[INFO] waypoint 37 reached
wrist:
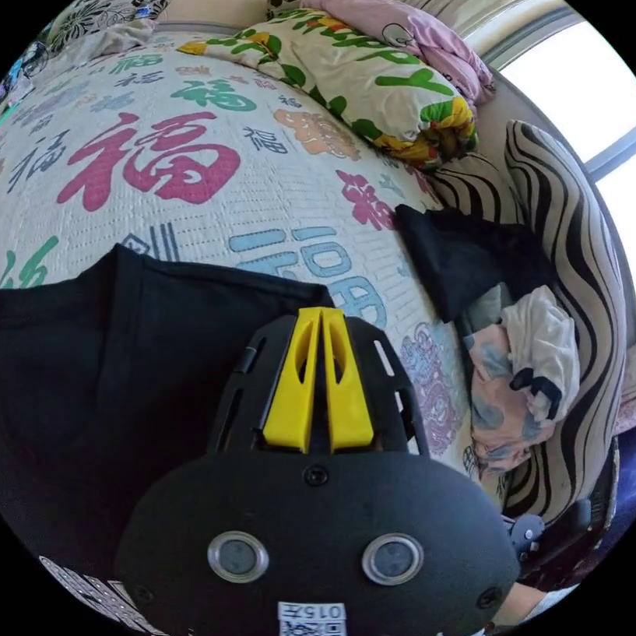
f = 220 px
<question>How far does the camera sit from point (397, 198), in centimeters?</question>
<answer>37.4 cm</answer>
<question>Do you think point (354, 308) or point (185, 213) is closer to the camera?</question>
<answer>point (185, 213)</answer>
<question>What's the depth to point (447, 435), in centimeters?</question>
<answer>24.1 cm</answer>
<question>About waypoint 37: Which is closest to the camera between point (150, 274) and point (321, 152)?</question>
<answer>point (150, 274)</answer>
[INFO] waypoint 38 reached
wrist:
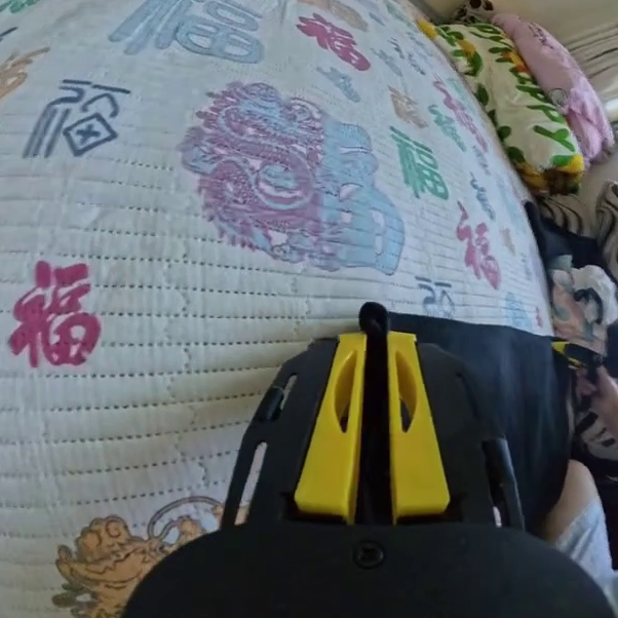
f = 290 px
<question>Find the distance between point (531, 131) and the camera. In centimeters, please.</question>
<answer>71.3 cm</answer>
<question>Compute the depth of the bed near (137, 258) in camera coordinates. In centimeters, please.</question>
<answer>13.7 cm</answer>
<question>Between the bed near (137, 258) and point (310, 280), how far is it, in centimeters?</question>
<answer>10.5 cm</answer>
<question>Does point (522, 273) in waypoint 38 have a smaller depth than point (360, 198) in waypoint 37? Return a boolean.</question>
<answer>false</answer>
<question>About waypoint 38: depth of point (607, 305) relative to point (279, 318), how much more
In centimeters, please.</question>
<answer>31.7 cm</answer>
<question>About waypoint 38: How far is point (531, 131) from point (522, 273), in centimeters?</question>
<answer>72.1 cm</answer>
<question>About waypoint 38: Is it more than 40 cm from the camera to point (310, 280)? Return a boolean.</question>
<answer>false</answer>
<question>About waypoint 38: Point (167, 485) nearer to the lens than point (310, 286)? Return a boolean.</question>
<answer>true</answer>
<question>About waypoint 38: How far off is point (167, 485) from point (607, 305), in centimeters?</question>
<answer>93.5 cm</answer>
